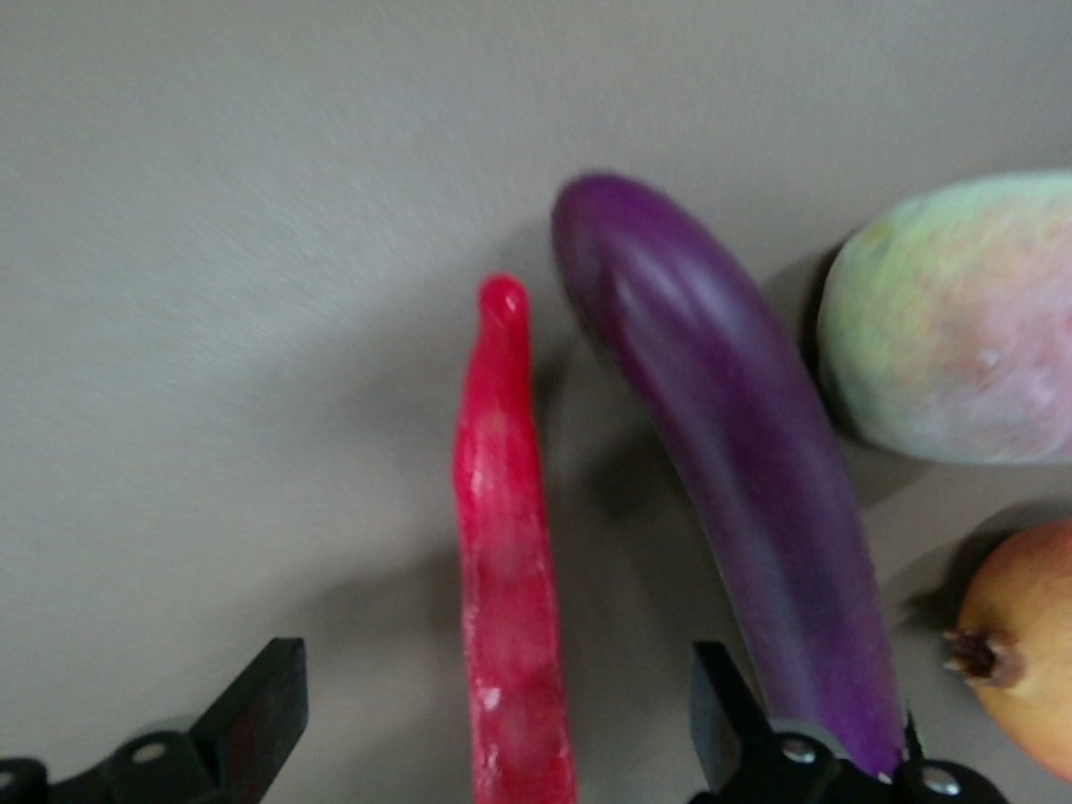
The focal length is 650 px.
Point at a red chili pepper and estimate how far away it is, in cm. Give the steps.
Position in the image: (523, 754)
Edge pixels: (461, 546), (548, 537)
Size in the image = √((548 − 461)² + (546 − 537)²) = 87 px
Actual size ≈ 2.3 cm
Depth = focal length × actual size ÷ size in the image = 650 × 2.3 ÷ 87 = 17.2 cm
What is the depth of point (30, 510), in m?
0.171
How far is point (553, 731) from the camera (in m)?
0.176
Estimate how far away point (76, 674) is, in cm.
17.9
